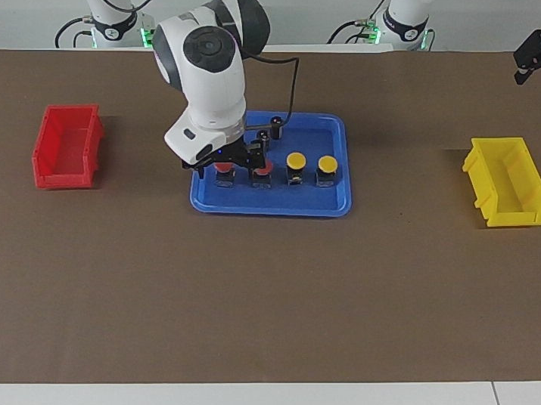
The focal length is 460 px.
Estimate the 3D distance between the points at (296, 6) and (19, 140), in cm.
123.2
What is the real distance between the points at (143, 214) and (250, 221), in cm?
22.3
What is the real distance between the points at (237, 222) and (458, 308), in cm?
44.7
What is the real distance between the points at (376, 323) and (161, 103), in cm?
68.4
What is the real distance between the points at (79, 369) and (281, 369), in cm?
34.2
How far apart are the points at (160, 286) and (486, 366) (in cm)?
59.4
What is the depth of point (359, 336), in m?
0.83
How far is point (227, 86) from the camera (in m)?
0.63
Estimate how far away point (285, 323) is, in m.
0.84
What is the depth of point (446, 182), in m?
1.01
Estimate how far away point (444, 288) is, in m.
0.88
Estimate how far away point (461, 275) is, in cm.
89.5
